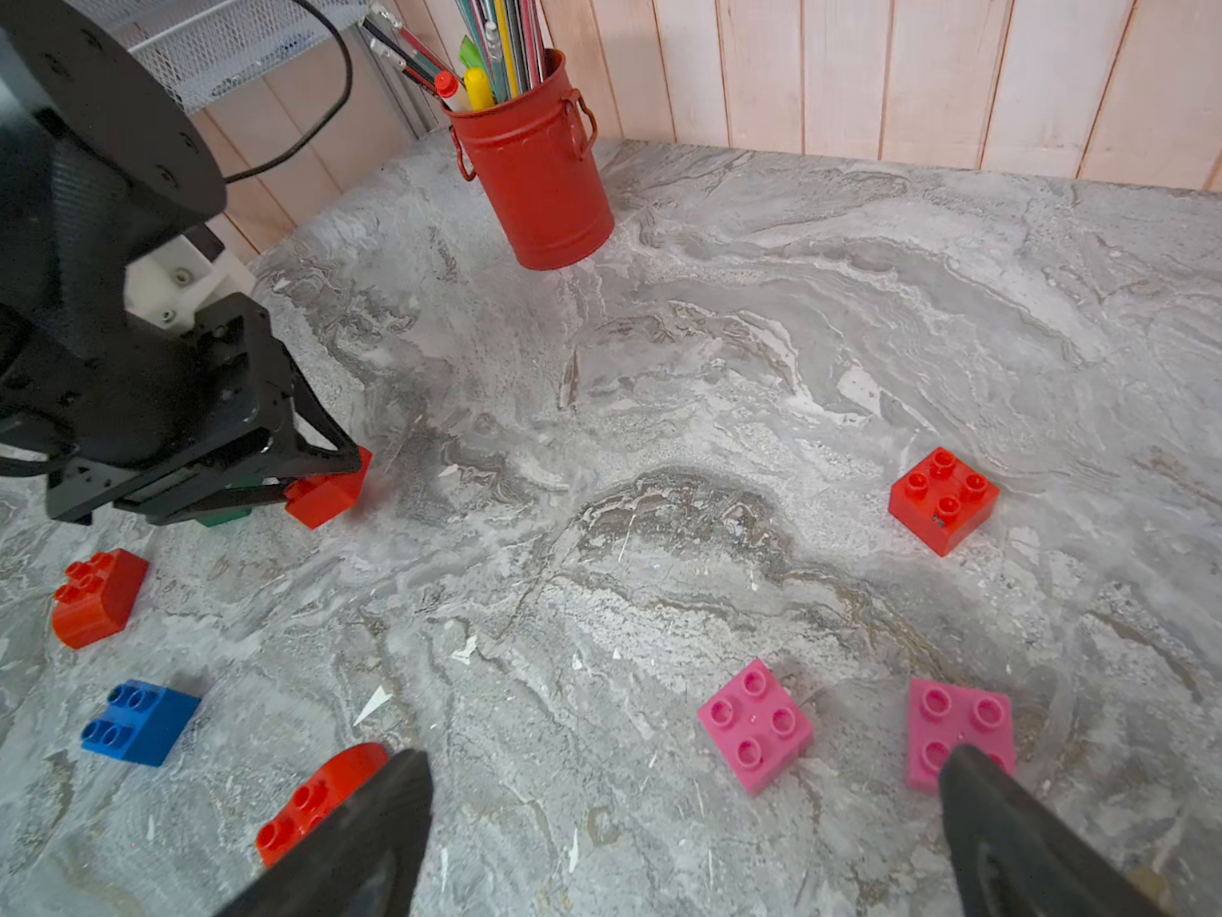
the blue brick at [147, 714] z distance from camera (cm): 27
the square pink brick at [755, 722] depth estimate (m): 0.20
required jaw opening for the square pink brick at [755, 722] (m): 0.03
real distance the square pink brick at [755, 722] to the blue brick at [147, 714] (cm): 31
